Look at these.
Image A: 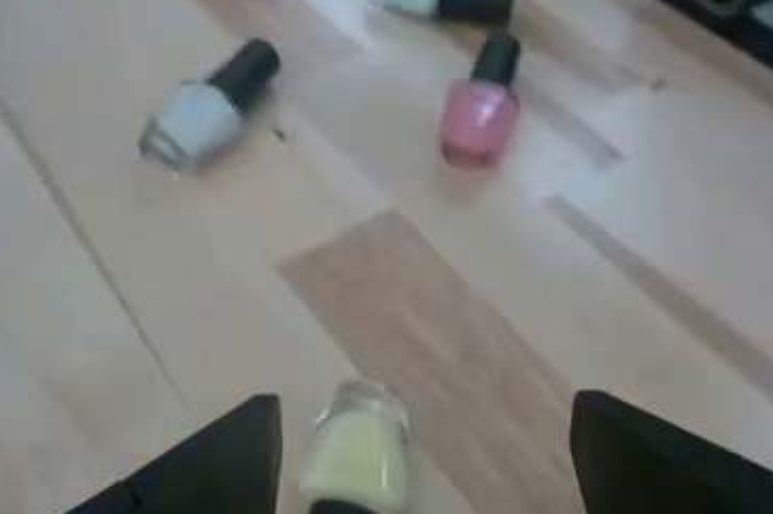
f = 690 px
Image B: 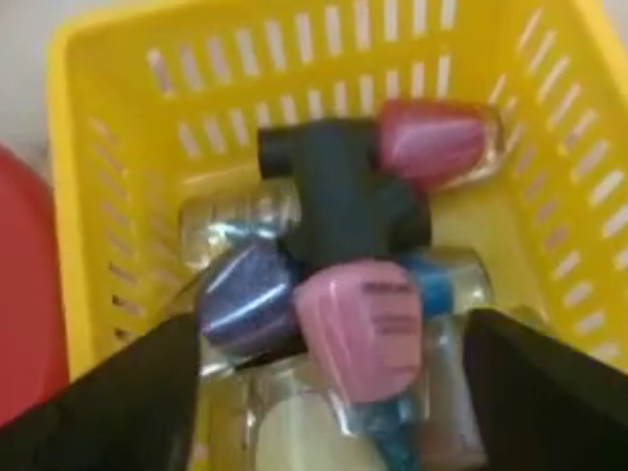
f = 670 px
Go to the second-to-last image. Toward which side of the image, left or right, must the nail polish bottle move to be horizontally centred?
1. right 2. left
1
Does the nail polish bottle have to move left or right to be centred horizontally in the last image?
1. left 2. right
1
